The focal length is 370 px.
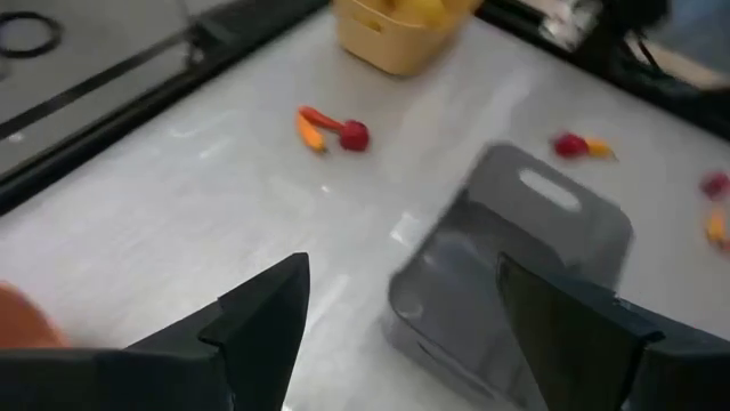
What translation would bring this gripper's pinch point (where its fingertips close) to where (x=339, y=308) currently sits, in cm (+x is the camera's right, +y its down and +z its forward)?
(-3.5, 6.5, 20.6)

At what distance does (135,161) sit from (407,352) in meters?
0.315

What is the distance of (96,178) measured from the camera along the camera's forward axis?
1.137 feet

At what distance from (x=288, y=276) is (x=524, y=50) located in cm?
59.2

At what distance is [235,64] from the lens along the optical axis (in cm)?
45.3

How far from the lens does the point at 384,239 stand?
356mm

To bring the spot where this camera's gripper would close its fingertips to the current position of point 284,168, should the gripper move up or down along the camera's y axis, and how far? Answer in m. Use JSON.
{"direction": "up", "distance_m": 0.062}

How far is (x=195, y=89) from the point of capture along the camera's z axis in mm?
423

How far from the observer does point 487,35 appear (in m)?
0.563

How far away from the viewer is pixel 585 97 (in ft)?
1.695

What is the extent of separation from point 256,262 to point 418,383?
170 millimetres

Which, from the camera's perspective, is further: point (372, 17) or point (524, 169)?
point (372, 17)

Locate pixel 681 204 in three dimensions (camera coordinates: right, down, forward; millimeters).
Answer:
(370, -6, 432)

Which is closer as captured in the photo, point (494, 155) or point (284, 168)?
point (494, 155)

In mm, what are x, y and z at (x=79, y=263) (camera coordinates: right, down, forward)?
(-240, 44, 305)

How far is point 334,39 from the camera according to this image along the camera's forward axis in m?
0.506

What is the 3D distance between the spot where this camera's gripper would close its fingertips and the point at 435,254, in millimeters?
250

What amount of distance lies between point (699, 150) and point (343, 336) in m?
0.532

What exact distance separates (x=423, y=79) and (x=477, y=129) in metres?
0.102

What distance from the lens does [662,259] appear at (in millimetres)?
387

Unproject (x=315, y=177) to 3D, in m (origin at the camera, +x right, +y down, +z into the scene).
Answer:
(-0.054, -0.033, 0.383)

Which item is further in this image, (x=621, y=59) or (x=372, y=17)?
(x=621, y=59)

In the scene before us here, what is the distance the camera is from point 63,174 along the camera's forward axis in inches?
13.49

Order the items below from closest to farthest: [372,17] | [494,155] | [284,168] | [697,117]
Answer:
[494,155] < [284,168] < [372,17] < [697,117]

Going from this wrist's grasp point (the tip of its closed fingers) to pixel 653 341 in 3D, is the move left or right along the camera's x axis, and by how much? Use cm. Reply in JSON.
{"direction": "right", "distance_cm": 3.5}

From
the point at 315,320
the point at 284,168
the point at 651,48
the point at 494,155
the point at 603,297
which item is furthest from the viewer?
the point at 651,48

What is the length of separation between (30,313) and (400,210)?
0.293m
